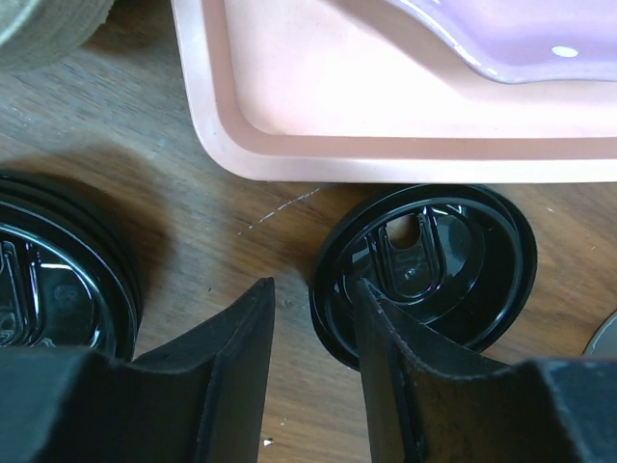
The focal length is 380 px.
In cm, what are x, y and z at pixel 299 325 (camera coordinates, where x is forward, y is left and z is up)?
(17.3, 0.8, -4.0)

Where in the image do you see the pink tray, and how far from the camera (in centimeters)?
(386, 146), 11.8 centimeters

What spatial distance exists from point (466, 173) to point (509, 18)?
0.044 m

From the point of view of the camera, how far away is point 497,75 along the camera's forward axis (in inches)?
3.93

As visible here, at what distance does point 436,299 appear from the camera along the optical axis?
165 mm

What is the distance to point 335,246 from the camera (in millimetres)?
146

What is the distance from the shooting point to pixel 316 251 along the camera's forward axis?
0.526ft

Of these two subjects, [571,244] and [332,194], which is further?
[571,244]

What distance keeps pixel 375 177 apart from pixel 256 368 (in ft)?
0.211

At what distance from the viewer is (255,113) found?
0.383 feet

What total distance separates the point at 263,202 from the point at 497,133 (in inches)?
3.47

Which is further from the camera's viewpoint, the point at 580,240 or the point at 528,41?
the point at 580,240

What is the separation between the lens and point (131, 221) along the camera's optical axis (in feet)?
0.484

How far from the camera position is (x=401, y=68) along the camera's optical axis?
0.390 feet

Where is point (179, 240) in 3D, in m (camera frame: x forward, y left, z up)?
(0.152, 0.055, -0.001)

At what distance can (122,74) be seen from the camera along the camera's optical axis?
0.421 feet

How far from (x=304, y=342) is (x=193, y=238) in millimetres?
70

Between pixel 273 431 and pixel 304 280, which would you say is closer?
pixel 304 280
